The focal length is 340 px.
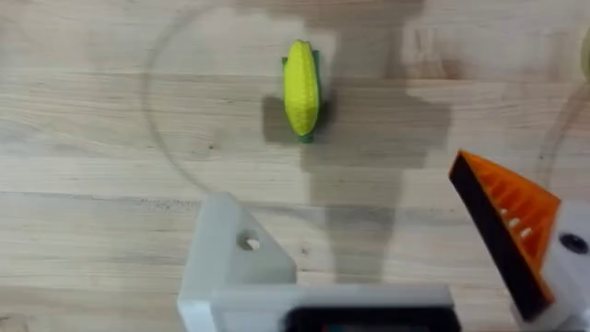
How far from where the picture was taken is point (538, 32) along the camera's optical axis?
317 millimetres

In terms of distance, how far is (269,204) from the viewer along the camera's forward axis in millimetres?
363

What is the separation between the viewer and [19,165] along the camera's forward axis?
370 mm

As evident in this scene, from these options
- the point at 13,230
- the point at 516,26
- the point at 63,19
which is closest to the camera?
the point at 516,26

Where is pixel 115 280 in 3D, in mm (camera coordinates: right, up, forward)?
(-204, -128, 387)

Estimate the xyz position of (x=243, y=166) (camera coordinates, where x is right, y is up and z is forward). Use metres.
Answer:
(-0.052, 0.003, 0.357)

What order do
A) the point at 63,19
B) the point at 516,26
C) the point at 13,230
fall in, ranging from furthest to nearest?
the point at 13,230
the point at 63,19
the point at 516,26

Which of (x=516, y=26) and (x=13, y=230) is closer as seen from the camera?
(x=516, y=26)

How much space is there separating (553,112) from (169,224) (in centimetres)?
41.3

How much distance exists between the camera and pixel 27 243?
1.263 feet

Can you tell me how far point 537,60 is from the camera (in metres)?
0.322

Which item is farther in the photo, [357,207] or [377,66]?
[357,207]

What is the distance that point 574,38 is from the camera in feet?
1.038

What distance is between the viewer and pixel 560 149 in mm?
336

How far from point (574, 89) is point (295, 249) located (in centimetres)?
32.0

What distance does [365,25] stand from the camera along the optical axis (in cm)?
32.5

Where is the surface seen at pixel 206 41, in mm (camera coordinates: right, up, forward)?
(-87, 129, 338)

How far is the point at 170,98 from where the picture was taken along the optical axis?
350 mm

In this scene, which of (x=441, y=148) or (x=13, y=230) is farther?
(x=13, y=230)

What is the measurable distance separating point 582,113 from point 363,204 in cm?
22.9

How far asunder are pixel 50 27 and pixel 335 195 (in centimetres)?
34.3

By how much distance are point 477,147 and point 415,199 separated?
8.1 centimetres

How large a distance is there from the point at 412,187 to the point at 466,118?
0.087 metres
